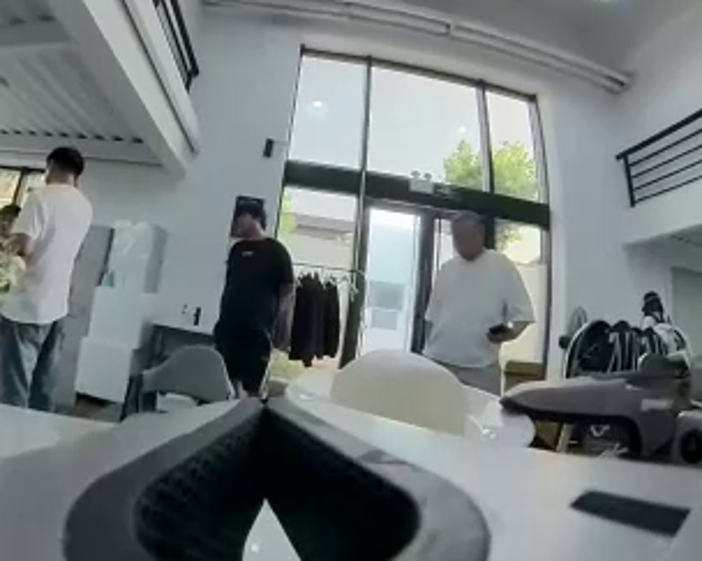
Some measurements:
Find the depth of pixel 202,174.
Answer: It's 3.33 meters away.
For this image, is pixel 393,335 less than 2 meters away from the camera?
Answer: nope
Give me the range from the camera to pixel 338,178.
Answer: That's 3.91 meters.
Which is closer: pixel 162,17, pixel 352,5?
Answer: Pixel 162,17 is in front.
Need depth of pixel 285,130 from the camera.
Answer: Depth: 3.63 meters.
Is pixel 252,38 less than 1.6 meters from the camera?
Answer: nope
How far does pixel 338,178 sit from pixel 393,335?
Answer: Roughly 1.87 meters in a straight line.
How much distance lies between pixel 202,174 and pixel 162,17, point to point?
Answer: About 1.63 meters, straight-line.
